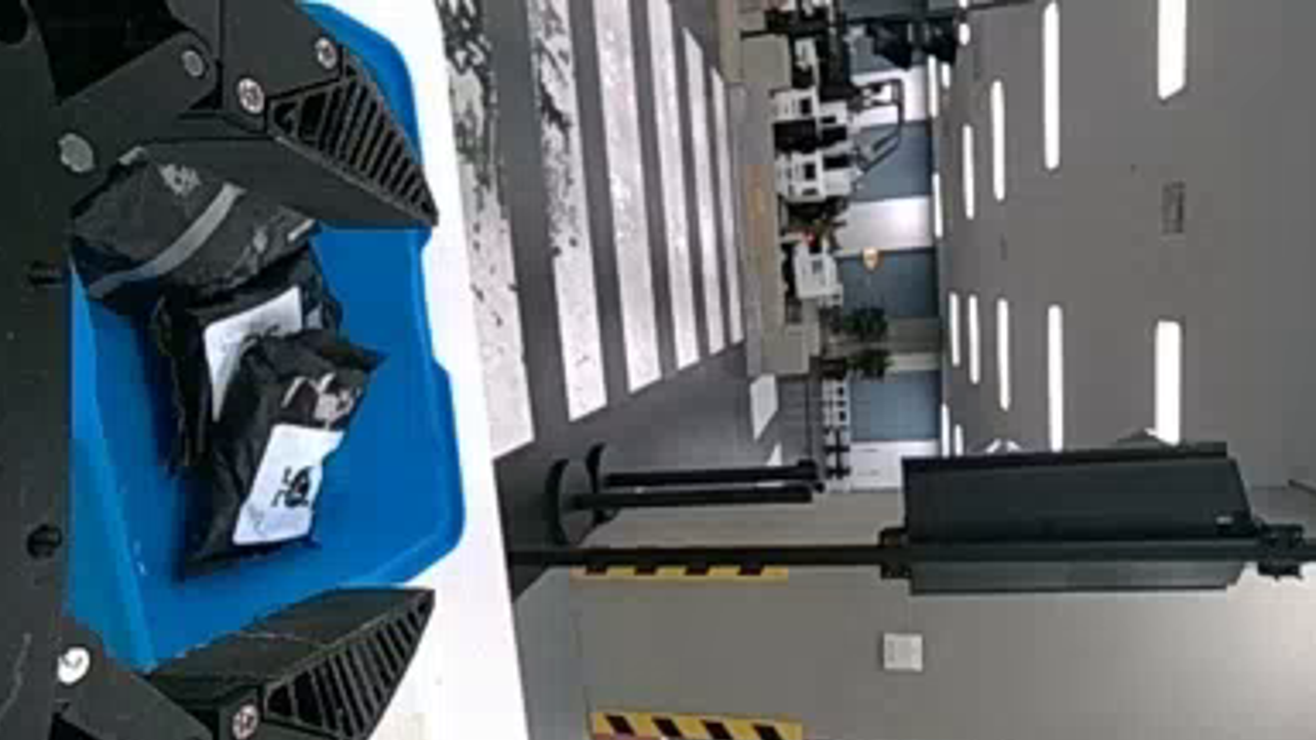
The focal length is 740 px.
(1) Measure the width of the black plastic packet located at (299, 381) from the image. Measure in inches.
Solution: 2.2 in
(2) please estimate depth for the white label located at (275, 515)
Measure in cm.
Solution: 38.8 cm
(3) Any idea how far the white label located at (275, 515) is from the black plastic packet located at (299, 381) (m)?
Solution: 0.075 m
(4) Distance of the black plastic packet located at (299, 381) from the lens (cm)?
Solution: 37.2 cm
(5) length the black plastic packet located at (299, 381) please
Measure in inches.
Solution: 5.0 in
